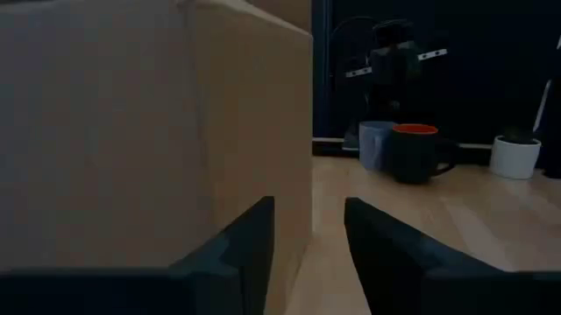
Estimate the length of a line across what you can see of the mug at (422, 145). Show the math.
Physical size ≈ 11.3 cm
Endpoints: (420, 183), (424, 125)
Size in pixels = √((424 - 420)² + (183 - 125)²) = 58 px
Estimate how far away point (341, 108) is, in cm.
72.0
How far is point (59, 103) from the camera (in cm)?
14.4
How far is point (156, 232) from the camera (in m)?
0.155
